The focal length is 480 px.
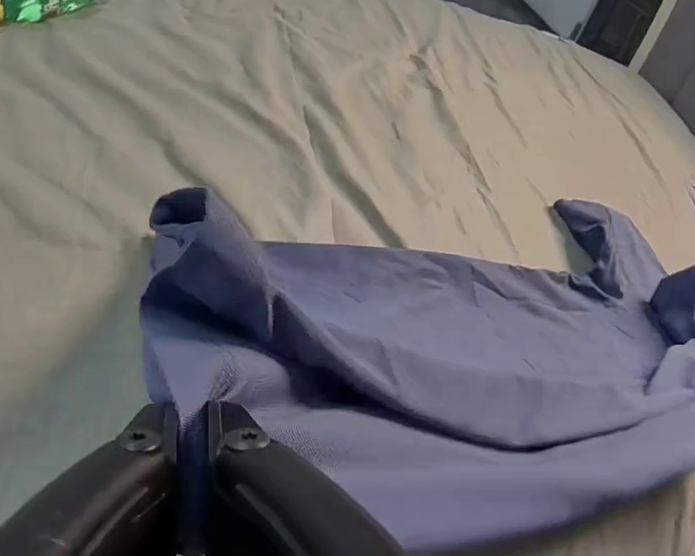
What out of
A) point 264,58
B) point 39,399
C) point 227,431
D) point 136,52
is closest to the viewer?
point 227,431

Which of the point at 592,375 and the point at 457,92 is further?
the point at 457,92

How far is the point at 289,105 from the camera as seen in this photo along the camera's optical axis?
1.589 ft

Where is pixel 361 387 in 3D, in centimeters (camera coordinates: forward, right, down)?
(27.6, 1.0, 6.2)

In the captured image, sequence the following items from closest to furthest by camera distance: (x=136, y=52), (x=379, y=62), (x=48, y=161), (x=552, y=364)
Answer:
(x=48, y=161)
(x=552, y=364)
(x=136, y=52)
(x=379, y=62)

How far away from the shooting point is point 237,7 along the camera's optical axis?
604mm

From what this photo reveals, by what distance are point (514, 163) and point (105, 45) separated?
1.696 ft

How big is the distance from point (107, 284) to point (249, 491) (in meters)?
0.262

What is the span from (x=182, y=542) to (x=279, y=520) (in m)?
0.036

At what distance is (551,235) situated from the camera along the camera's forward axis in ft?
1.711

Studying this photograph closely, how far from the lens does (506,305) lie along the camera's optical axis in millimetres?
410

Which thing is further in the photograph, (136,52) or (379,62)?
(379,62)

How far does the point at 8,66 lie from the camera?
0.374 m

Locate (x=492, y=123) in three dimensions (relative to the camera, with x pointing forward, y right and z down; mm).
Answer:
(627, 207, -199)

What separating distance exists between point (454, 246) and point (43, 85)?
0.431 m

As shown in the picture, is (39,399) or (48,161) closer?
(39,399)

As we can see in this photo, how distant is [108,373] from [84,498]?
22.4 centimetres

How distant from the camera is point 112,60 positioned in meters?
0.436

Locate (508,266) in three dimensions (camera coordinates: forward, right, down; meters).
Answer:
(0.444, 0.152, -0.007)

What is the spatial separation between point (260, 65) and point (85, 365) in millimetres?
407

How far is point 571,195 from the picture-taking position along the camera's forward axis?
596 millimetres

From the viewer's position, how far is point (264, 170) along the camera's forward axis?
16.27 inches

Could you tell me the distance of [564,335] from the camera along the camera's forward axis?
0.415 meters
